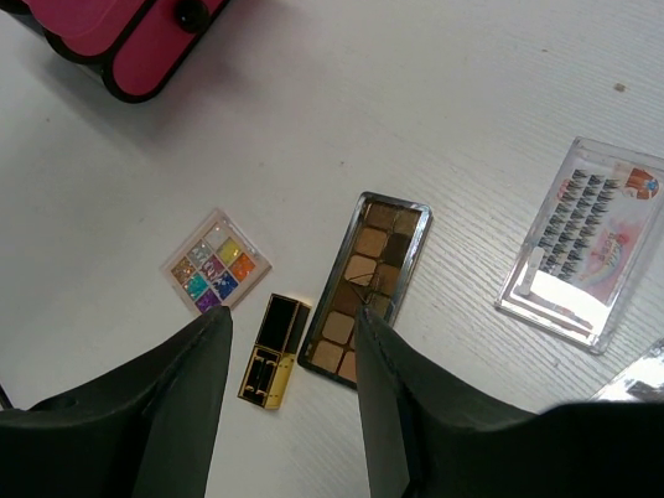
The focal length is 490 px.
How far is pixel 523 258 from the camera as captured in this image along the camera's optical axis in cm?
30.4

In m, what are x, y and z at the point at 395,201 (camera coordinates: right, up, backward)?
(0.044, 0.033, -0.339)

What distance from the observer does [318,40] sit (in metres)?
0.414

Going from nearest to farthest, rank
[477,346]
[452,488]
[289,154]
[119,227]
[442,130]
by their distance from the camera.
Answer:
[452,488] < [477,346] < [442,130] < [289,154] < [119,227]

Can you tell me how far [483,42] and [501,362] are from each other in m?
0.228

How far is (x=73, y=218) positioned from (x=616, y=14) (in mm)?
472

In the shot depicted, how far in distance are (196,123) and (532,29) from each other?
0.919 feet

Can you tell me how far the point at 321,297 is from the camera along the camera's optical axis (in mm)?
336

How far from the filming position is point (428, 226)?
0.329 meters

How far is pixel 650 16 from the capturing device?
323 mm

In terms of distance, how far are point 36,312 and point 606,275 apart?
46.4cm

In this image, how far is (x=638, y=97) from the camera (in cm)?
31.0

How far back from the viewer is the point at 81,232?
1.469 feet

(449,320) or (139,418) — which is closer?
(139,418)

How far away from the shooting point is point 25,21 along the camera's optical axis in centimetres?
39.2

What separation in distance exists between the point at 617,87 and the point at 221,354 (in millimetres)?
310

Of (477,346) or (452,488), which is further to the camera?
(477,346)

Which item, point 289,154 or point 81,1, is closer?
point 81,1

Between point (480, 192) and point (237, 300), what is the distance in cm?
19.0

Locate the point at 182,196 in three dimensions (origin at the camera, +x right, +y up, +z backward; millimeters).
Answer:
(-129, 45, -416)

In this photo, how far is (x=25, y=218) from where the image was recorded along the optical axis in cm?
48.2

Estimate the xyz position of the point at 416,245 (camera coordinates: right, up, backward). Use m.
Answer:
(0.056, 0.002, -0.326)

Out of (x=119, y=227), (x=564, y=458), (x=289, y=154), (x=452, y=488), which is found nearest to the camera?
(x=564, y=458)
